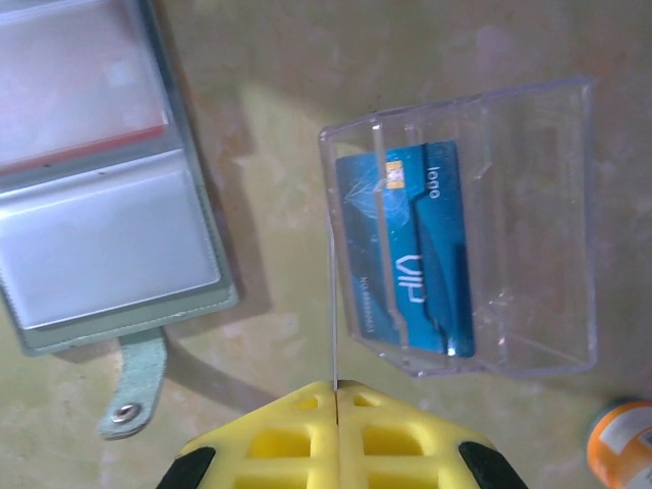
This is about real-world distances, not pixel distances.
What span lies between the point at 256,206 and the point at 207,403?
0.345 ft

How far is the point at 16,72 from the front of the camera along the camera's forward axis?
0.520ft

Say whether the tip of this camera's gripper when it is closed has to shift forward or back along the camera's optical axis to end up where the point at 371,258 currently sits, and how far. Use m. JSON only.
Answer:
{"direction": "forward", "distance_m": 0.082}

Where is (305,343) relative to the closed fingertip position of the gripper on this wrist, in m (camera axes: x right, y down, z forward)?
(-0.014, 0.014, 0.108)

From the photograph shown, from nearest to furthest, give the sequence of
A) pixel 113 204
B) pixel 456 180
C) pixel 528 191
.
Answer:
pixel 456 180
pixel 113 204
pixel 528 191

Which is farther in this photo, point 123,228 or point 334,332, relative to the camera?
point 334,332

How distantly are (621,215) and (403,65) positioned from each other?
0.135 metres

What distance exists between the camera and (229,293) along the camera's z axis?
18.8 cm

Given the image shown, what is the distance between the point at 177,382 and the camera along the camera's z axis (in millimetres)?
200

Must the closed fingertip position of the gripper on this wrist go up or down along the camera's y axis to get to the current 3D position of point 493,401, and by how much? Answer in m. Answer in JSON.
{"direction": "down", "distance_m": 0.049}

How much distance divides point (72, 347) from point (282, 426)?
6.68 inches

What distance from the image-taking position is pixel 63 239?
0.572 feet

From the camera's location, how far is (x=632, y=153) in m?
0.195

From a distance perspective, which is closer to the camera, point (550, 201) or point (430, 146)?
point (430, 146)

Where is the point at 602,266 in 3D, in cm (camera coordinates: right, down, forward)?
(14.4, 1.1, 20.6)

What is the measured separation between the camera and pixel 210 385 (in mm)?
201

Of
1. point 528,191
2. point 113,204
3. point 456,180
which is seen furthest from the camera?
point 528,191

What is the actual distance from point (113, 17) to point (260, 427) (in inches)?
6.63

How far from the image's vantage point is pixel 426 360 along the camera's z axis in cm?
16.7

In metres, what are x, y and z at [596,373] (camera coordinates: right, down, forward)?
(0.148, 0.071, 0.217)

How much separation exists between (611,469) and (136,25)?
307mm

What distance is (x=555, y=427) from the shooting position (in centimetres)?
22.2

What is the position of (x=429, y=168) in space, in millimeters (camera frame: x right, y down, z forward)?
(37, -28, 147)

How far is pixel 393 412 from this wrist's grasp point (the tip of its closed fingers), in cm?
2.3

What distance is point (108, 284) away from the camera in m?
0.180

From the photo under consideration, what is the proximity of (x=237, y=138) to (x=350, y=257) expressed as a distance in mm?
75

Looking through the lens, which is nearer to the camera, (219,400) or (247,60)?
(247,60)
